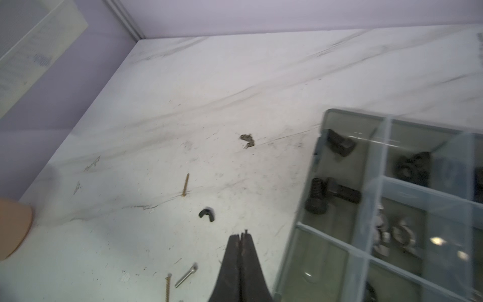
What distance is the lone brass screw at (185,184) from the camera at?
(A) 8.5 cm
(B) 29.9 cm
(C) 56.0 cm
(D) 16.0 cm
(B) 29.9 cm
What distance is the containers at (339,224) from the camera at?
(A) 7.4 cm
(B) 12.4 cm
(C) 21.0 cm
(C) 21.0 cm
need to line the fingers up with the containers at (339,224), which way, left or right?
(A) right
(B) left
(A) right
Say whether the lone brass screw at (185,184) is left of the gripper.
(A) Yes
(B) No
(A) Yes
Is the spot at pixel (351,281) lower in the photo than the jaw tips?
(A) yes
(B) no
(A) yes
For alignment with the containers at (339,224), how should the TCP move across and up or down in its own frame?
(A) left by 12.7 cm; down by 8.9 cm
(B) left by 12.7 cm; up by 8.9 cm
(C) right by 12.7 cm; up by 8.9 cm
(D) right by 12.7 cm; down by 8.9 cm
(D) right by 12.7 cm; down by 8.9 cm
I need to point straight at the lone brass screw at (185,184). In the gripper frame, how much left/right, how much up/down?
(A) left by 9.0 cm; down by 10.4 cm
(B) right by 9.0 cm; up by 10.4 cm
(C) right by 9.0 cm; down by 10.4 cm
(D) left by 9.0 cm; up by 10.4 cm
(A) left by 9.0 cm; down by 10.4 cm
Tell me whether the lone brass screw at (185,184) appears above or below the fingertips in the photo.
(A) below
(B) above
(B) above
